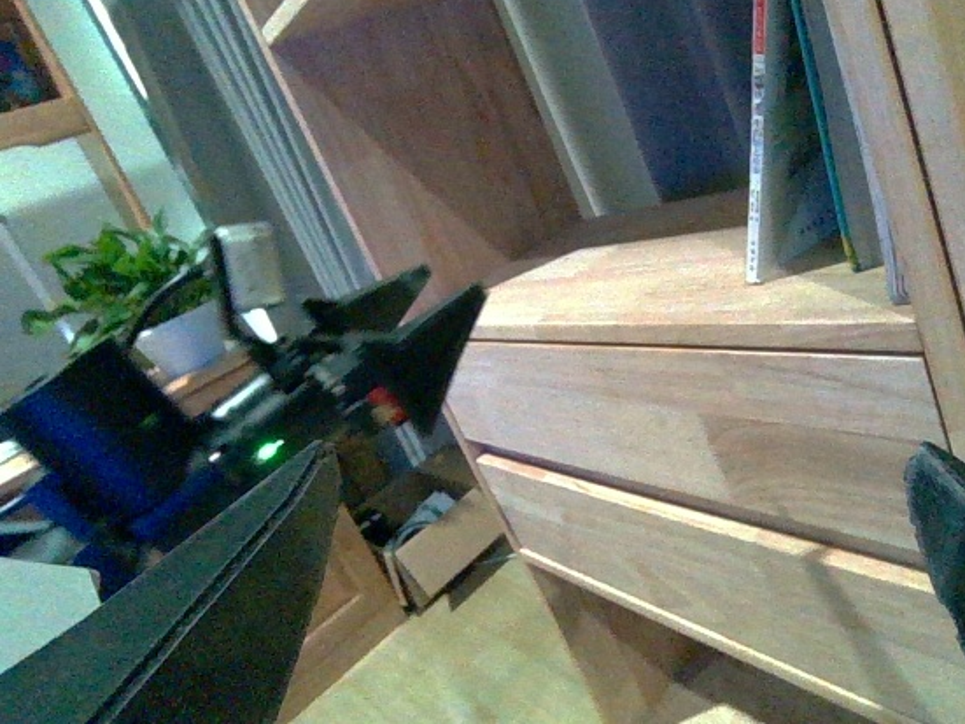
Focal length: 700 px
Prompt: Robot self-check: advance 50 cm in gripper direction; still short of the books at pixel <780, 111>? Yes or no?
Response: no

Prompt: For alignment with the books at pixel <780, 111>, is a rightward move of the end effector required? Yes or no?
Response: yes

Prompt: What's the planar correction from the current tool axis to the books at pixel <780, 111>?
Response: 12.0 cm to the right and 3.3 cm down

